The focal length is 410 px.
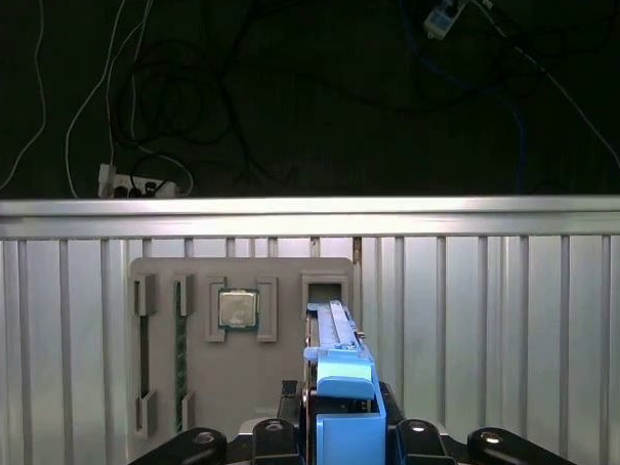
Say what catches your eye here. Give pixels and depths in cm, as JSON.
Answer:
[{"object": "grey fixture plate", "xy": [172, 288], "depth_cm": 35.4}, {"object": "ribbed tabletop", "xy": [499, 340], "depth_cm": 38.3}, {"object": "processor chip", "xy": [238, 309], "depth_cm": 36.3}]

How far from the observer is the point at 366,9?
1195 mm

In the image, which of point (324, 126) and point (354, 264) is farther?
point (324, 126)

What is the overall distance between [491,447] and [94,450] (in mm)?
412

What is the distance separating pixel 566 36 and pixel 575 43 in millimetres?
35

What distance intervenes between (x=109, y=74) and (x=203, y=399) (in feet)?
3.863

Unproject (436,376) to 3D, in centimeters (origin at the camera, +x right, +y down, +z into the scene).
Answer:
(12.1, 13.8, 38.3)

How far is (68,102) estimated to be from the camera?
4.054ft

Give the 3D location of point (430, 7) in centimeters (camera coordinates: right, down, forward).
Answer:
(35.5, -66.0, 119.0)

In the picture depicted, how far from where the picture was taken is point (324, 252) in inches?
15.07

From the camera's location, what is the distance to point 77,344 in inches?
15.17

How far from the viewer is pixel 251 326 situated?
0.364 m

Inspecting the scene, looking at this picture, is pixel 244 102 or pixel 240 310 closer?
pixel 240 310

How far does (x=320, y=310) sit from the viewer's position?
0.228 m

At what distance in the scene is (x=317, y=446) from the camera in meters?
0.115

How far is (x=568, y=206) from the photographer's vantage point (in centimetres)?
37.9

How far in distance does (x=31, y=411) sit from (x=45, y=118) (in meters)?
1.133

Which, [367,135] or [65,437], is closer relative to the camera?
[65,437]
